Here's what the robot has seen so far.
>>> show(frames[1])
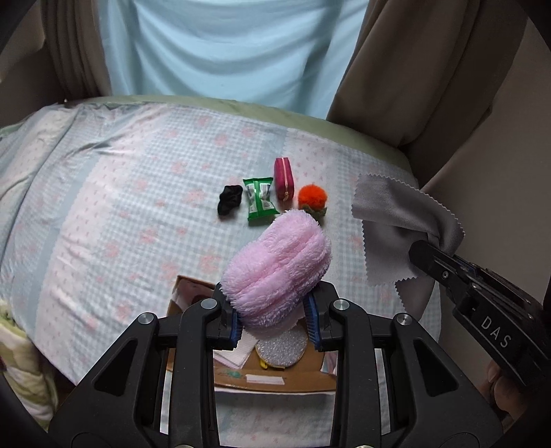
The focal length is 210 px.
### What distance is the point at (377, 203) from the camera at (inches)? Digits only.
5.8

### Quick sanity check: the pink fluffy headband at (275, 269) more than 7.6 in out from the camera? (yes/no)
no

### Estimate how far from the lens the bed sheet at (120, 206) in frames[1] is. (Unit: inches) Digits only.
18.0

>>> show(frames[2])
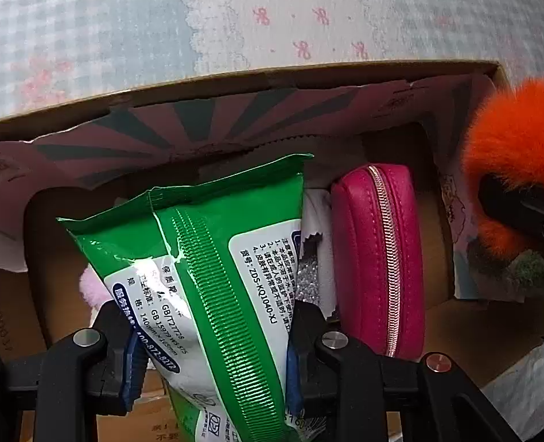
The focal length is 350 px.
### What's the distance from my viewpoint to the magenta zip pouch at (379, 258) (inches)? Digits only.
6.0

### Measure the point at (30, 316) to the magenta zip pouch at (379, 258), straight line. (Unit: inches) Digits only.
8.0

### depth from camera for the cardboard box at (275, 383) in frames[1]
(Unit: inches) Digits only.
10.9

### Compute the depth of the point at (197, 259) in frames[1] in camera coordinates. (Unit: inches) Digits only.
17.4

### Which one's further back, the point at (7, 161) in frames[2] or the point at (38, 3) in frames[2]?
point at (38, 3) in frames[2]

